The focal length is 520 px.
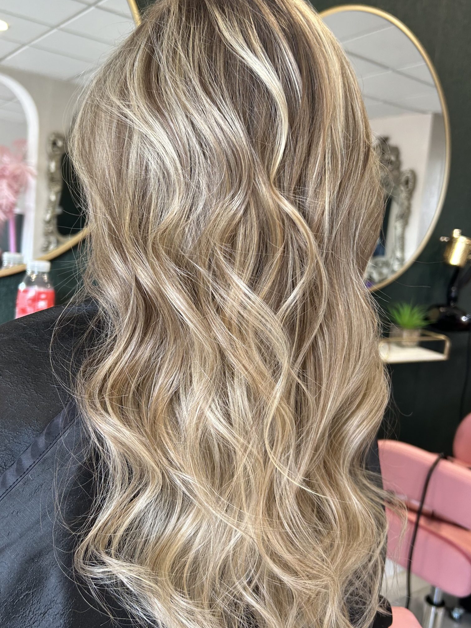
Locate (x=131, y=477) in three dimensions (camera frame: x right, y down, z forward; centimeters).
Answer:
(-11, 17, 53)

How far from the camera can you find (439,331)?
2186 mm

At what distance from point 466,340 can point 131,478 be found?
214 cm

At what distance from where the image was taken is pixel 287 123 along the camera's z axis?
512mm

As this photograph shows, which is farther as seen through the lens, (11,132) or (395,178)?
(395,178)

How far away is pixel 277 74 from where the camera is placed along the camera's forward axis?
0.51 m

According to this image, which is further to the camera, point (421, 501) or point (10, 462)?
point (421, 501)

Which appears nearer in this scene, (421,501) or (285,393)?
(285,393)

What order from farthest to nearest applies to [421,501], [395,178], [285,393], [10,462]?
[395,178] → [421,501] → [285,393] → [10,462]

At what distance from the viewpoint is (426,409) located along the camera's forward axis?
2.35 m

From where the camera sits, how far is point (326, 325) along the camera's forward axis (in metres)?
0.59

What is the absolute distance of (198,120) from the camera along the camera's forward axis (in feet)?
1.64

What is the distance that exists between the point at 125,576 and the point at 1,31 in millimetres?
1207

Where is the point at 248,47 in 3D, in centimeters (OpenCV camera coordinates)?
(1, -26, 51)

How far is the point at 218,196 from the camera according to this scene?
52cm

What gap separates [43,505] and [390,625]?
0.53 metres

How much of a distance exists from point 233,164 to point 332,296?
19 cm

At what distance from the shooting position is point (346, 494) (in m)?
0.65

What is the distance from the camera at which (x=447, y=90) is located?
217 cm

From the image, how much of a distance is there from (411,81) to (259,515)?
1.94 meters

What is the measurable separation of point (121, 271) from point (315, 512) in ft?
1.22

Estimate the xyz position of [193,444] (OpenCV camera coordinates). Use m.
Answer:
(-0.04, 0.13, 0.53)

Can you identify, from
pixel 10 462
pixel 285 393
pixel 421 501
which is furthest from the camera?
pixel 421 501
